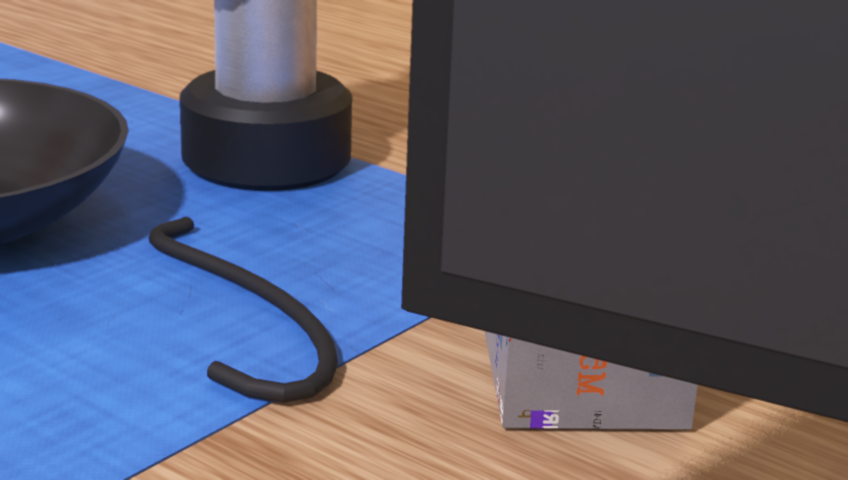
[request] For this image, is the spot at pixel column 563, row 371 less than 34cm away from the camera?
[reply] no
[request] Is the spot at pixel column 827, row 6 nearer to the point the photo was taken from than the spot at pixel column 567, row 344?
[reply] yes
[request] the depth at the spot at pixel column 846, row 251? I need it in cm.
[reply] 25.5
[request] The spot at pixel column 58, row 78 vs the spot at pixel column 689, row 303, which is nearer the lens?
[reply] spot at pixel column 689, row 303
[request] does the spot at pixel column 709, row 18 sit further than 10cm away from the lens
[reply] yes
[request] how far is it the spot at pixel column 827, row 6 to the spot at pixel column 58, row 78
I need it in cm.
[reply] 54.9
